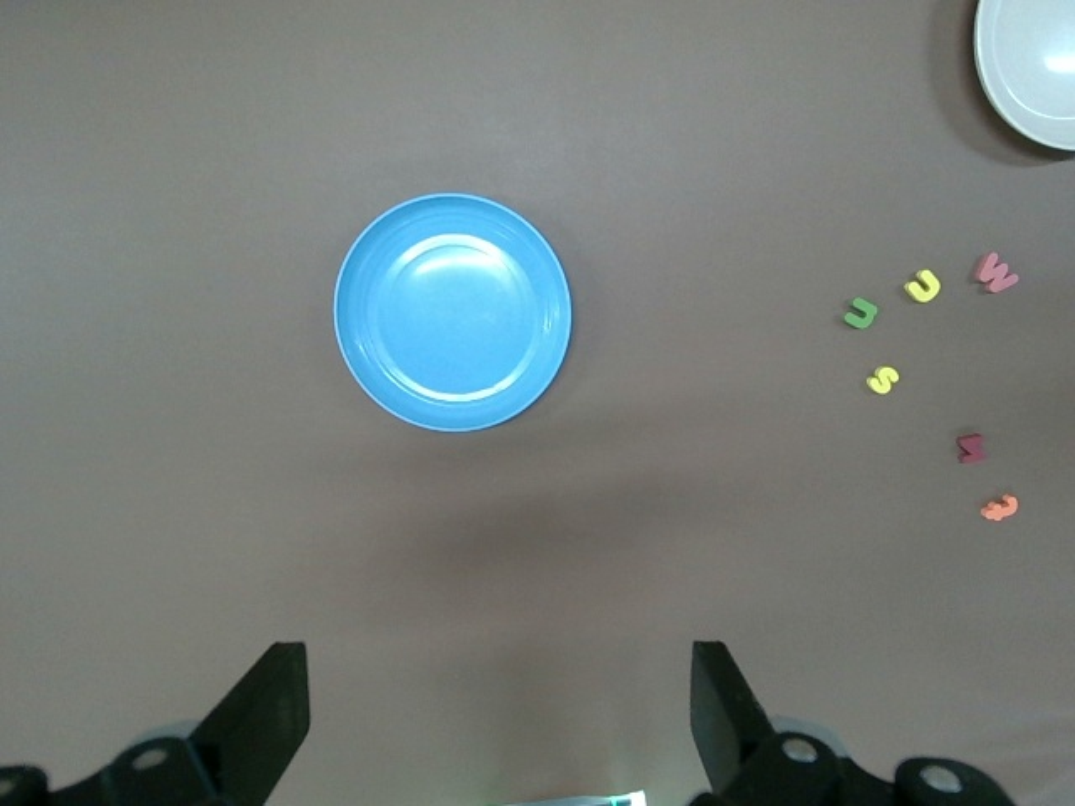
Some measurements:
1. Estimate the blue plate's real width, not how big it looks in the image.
About 7.8 in.
